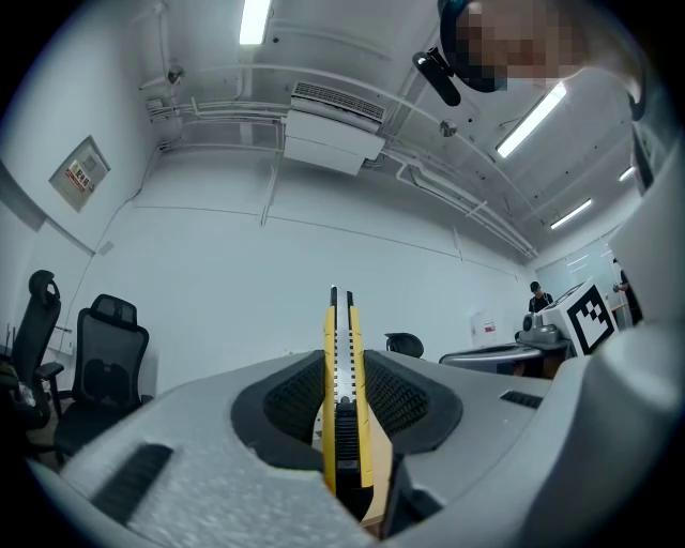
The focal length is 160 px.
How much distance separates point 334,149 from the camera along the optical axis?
1447mm

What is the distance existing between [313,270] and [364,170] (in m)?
1.733

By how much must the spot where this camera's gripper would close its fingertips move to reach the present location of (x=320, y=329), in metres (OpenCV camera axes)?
(-0.161, 0.395, 1.071)

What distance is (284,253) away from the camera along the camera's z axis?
1.324m

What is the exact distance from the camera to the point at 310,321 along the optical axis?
3.882ft

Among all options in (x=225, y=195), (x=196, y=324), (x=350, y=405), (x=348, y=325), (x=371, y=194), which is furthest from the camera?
(x=371, y=194)

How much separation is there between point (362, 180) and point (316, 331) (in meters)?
1.938

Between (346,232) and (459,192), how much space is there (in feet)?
5.310

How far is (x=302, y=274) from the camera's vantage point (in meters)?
1.301

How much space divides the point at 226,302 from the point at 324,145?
5.581 feet

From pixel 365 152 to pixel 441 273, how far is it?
5.368 ft

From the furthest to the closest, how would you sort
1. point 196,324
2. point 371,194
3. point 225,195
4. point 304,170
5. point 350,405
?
point 371,194, point 304,170, point 225,195, point 196,324, point 350,405

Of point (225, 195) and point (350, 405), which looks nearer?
point (350, 405)

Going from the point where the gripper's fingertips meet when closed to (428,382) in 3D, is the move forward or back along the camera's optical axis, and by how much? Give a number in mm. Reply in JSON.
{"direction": "back", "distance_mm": 55}

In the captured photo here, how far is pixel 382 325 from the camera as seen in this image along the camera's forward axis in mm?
1331

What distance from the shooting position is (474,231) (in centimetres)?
252.3

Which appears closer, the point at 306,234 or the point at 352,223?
the point at 306,234

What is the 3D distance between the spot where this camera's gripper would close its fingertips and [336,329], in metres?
0.017

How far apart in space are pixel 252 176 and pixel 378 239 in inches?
62.03

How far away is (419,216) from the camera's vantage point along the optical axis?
2.079 m

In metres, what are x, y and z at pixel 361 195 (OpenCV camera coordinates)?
(0.254, -0.926, 1.880)

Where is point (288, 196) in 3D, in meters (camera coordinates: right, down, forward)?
(-0.546, -0.776, 1.566)

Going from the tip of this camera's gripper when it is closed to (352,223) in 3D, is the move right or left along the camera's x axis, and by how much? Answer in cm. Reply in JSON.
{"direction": "right", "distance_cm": 11.9}

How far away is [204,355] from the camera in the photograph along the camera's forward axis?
856 mm

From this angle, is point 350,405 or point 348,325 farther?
point 348,325

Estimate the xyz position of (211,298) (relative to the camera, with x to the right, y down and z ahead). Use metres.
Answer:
(-0.969, 0.209, 1.016)

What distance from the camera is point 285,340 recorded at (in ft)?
3.537
